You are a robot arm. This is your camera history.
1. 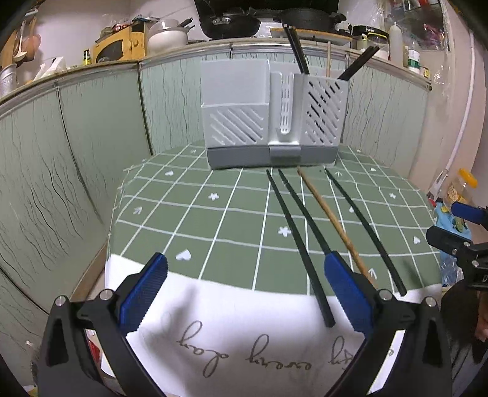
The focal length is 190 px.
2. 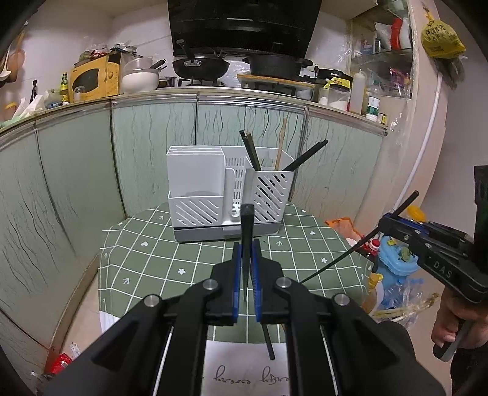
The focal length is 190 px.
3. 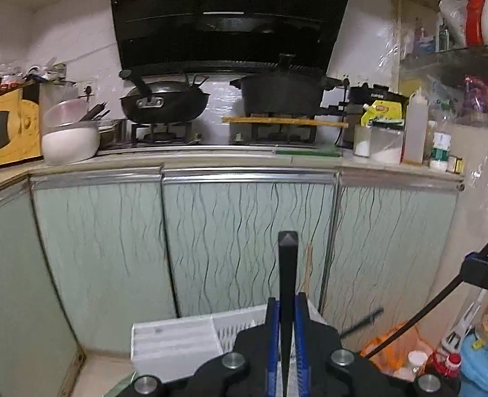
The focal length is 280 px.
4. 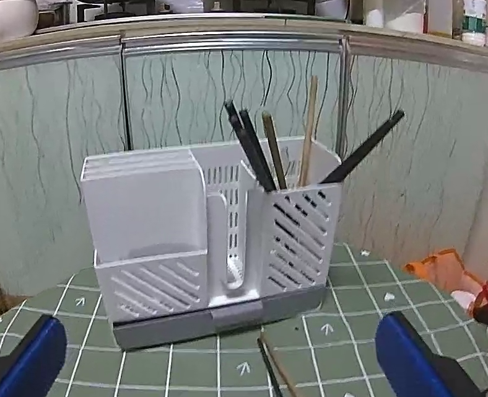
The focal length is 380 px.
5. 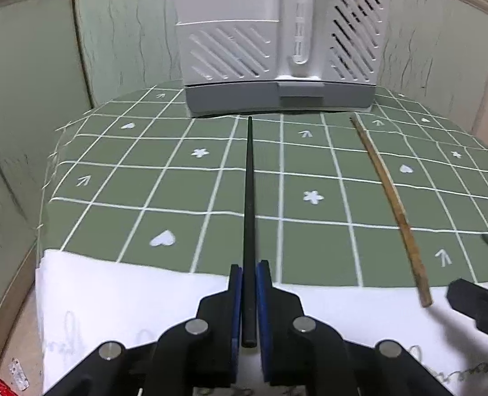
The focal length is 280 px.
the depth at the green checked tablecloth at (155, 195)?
201 millimeters
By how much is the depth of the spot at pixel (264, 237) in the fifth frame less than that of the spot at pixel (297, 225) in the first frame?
39 millimeters
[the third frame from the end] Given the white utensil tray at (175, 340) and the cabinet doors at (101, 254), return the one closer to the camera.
the white utensil tray
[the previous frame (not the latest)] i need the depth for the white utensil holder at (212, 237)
343 millimeters
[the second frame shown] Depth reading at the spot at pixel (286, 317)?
61 millimeters
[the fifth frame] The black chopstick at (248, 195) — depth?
185 millimeters
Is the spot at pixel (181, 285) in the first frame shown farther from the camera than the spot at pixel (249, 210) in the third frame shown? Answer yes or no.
no
